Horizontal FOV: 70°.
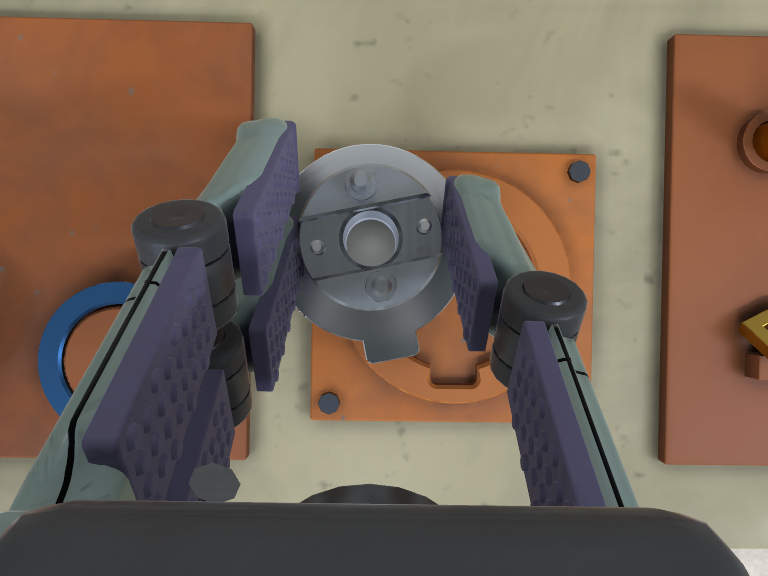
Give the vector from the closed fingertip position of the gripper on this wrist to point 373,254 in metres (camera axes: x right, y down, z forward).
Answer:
(0.000, 0.002, 0.035)

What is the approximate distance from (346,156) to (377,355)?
2.32 inches

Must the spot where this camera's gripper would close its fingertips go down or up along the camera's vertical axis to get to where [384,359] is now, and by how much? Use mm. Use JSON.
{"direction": "down", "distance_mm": 33}

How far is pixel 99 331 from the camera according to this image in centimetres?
18.6

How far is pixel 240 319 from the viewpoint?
11.5 centimetres

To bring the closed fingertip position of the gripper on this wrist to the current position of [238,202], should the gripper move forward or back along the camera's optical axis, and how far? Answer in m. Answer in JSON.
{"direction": "back", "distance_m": 0.034}

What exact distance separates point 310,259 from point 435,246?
33mm

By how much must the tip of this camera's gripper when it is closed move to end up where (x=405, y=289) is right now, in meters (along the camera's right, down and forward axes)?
(0.009, 0.012, 0.010)

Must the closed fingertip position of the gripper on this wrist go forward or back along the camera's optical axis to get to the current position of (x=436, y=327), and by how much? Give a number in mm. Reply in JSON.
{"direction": "forward", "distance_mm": 71}

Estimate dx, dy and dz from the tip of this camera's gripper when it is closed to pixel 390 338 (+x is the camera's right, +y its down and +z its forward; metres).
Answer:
(0.005, 0.026, 0.030)

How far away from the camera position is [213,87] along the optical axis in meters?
0.201

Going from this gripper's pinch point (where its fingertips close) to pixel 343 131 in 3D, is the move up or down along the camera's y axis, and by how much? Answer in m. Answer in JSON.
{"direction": "up", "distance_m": 0.047}

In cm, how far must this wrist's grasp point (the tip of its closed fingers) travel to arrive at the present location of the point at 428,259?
1.8

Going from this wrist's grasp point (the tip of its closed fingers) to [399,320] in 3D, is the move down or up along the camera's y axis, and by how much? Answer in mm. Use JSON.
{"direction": "down", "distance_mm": 21}

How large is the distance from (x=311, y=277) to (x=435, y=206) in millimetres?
44

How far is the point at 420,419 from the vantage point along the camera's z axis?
0.204m

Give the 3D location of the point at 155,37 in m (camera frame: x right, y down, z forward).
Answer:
(-0.083, -0.091, 0.200)

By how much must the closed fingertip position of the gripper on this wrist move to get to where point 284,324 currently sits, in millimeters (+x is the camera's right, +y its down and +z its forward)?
(-21, 20, -1)

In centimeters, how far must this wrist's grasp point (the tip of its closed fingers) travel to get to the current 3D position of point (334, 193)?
1.9

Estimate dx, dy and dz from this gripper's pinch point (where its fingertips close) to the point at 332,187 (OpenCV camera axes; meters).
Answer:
(-0.010, -0.014, 0.010)
